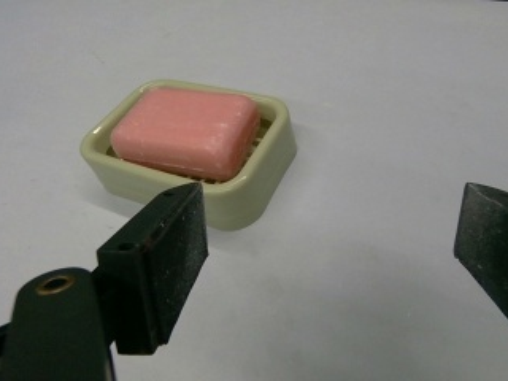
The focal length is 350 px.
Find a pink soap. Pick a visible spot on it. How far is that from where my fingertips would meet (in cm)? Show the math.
Where the fingertips would meet: pixel (329, 210), depth ~ 11.2 cm
Pink soap: pixel (184, 132), depth ~ 19.2 cm
Forward = object depth - fingertip depth = 19.2 - 11.2 = 8.0 cm
Right of the fingertips ~ -7.4 cm
Down from the fingertips ~ -3.9 cm
Total distance = sqrt(forward**2 + right**2 + down**2) = sqrt(8.0**2 + (-7.4)**2 + (-3.9)**2) = 11.6 cm
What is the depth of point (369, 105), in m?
0.259
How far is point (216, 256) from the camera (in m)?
0.193
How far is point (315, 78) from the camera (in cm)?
28.7
